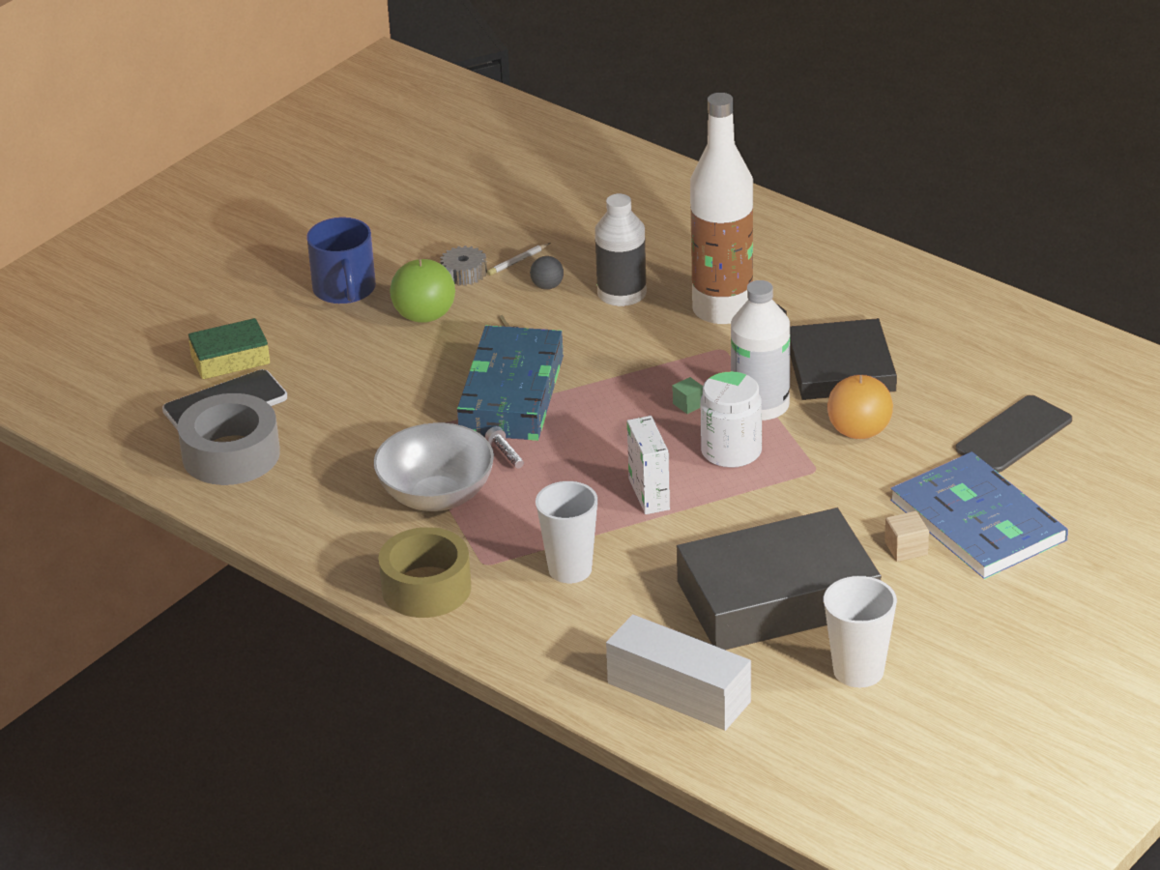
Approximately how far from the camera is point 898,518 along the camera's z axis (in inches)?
136.82

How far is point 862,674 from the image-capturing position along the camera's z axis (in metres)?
3.295

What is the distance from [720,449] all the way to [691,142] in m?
1.989

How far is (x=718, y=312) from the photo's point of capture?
151.32 inches

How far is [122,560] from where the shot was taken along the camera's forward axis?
4.425m

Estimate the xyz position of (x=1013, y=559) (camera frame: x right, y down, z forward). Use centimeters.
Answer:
(48.3, 13.8, 345.7)

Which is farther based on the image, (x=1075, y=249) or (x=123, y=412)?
(x=1075, y=249)

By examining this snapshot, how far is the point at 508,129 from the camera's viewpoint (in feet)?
13.907

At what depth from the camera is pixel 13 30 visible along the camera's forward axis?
387.4cm

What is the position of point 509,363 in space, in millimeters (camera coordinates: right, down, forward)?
(-84, -85, 3733)

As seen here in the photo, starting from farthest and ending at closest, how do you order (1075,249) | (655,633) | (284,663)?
1. (1075,249)
2. (284,663)
3. (655,633)

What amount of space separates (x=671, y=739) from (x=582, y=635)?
19.3cm

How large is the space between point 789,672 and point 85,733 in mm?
1370

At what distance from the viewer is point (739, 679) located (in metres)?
3.252

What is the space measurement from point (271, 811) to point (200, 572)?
507mm

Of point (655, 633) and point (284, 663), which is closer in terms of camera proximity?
point (655, 633)

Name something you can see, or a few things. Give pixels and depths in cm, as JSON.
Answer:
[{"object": "box", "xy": [511, 381], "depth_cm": 370.4}]

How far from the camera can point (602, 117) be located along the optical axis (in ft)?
18.356
